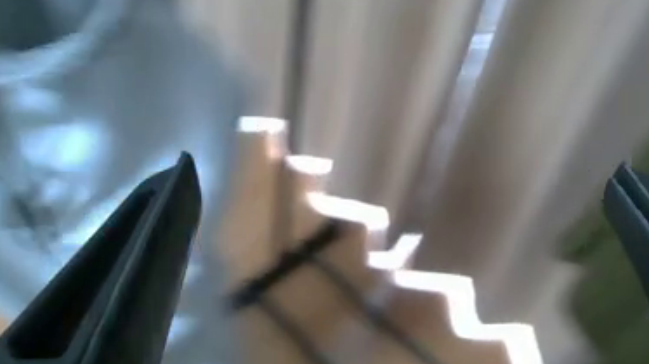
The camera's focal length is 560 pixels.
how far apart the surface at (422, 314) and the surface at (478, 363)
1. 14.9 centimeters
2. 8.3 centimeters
1.
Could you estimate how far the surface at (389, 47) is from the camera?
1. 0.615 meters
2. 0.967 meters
2.
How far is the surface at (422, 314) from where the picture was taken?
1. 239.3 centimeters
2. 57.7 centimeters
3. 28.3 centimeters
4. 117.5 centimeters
4.
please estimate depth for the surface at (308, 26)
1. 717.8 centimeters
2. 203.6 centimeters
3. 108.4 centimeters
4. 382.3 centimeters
3.
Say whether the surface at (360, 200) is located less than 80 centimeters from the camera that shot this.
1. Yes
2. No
2.
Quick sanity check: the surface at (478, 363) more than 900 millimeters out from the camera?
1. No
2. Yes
2.
